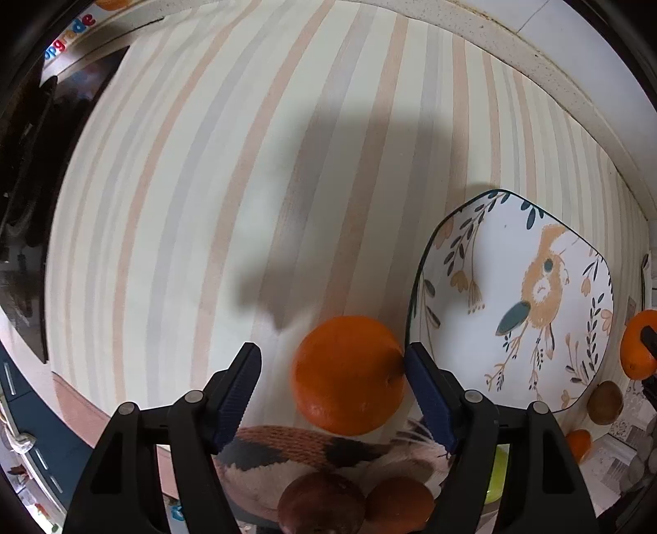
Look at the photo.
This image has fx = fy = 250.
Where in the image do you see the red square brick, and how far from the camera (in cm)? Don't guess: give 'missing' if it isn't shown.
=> missing
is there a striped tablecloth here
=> yes
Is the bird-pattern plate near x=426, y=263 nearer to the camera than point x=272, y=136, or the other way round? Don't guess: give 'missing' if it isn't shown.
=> the bird-pattern plate near x=426, y=263
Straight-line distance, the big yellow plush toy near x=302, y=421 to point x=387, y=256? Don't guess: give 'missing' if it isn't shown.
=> missing
